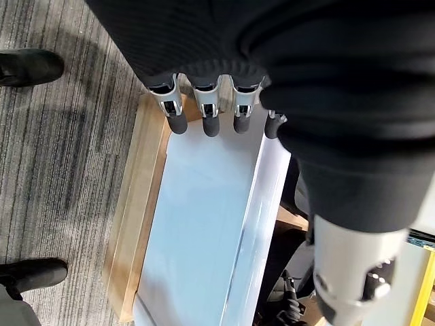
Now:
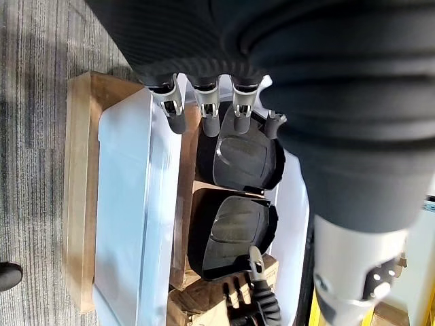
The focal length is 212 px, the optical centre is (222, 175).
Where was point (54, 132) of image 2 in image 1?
[121, 139]
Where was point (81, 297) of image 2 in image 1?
[123, 306]
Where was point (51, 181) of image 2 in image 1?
[110, 185]
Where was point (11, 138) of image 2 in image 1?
[84, 142]
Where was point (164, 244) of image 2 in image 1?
[254, 278]
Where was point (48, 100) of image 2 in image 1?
[121, 110]
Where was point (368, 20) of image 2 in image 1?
on the gripper
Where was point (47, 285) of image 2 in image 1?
[86, 286]
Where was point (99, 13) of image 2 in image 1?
on the gripper
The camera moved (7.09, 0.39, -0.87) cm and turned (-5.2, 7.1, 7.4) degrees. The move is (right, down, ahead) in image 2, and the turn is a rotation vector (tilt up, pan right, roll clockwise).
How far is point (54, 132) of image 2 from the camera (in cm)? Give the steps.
In image 1: (121, 139)
Lens distortion: small
Without the rotation = (121, 139) rotated by (5.2, -7.1, -7.4) degrees = (79, 132)
Parallax in x = 79 - 54 = 25 px
Pixels from centre = 79 - 222 = -143 px
Depth = (focal length * move right - pixels from centre * move ahead) / parallax = (212 * 7.09 - (-143) * (-0.87)) / 25 = (1503.08 - 124.41) / 25 = 1378.67 / 25 = 55.1 cm
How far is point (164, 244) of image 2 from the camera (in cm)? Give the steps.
In image 1: (254, 278)
Lens distortion: small
Without the rotation = (254, 278) rotated by (5.2, -7.1, -7.4) degrees = (238, 251)
Parallax in x = 238 - 164 = 74 px
Pixels from centre = 238 - 222 = 16 px
Depth = (focal length * move right - pixels from centre * move ahead) / parallax = (212 * 7.09 - 16 * (-0.87)) / 74 = (1503.08 - (-13.92)) / 74 = 1517 / 74 = 20.5 cm
